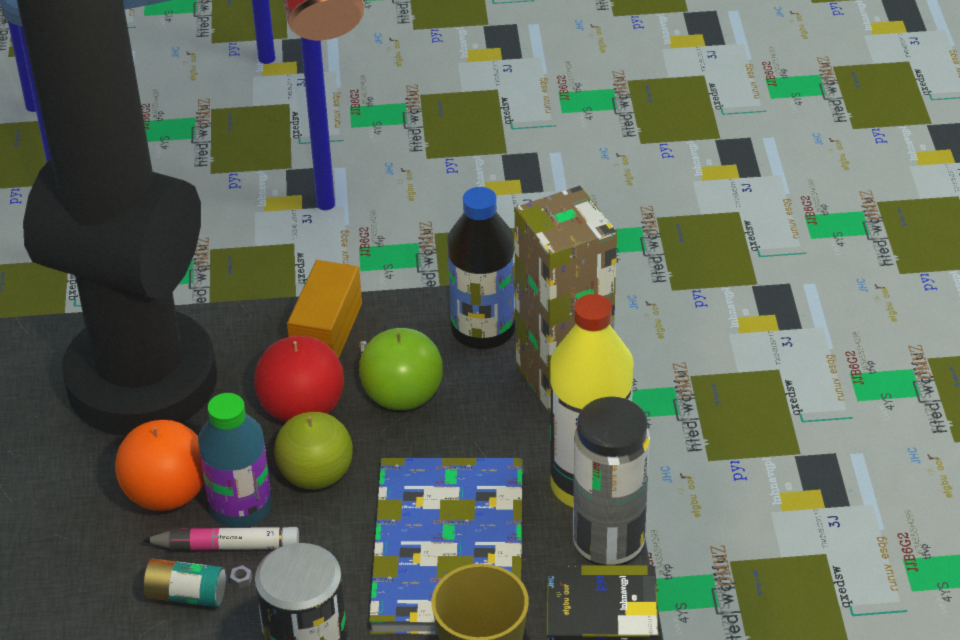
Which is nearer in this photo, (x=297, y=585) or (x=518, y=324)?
(x=297, y=585)

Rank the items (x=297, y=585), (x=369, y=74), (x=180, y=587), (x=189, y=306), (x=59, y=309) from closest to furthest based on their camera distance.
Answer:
(x=297, y=585) < (x=180, y=587) < (x=189, y=306) < (x=59, y=309) < (x=369, y=74)

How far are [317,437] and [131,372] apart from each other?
190 mm

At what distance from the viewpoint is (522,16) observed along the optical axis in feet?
11.959

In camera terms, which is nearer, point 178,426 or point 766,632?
point 178,426

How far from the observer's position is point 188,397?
1.955 m

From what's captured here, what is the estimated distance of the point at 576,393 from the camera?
1792 millimetres

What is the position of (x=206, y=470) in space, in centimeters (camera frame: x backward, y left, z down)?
(-184.6, 23.0, 12.6)

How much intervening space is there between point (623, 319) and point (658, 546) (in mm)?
420

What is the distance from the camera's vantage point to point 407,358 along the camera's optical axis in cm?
193.3

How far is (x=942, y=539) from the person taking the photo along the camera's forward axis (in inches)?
111.08

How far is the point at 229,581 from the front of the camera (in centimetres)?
184.1

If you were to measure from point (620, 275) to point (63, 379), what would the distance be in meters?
1.318

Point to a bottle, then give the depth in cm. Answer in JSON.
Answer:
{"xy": [234, 464], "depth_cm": 182.7}

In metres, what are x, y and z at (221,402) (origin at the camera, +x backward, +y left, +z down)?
(-1.819, 0.214, 0.068)

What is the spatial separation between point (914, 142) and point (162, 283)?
1810 mm

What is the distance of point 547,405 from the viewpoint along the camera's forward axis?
77.56 inches

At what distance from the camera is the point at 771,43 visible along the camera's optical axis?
3.578 meters
